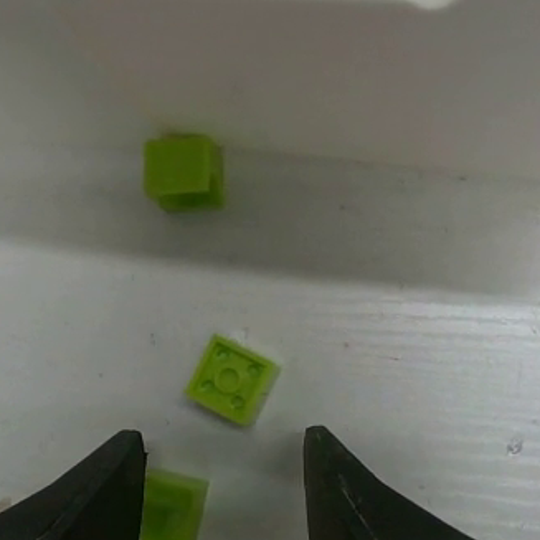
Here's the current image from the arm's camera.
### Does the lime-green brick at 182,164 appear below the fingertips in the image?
No.

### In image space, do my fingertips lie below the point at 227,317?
Yes.

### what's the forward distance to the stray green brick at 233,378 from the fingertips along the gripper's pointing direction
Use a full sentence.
Measured along the approach axis, the fingertips are short of the stray green brick at 233,378 by 1.2 centimeters.

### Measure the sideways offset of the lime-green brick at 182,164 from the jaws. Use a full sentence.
In the left-right direction, the lime-green brick at 182,164 is displaced from the claw by 0.9 centimeters left.

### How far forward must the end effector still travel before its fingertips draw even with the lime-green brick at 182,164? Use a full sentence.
The approach depth from the fingertips to the lime-green brick at 182,164 is about 5.1 centimeters.

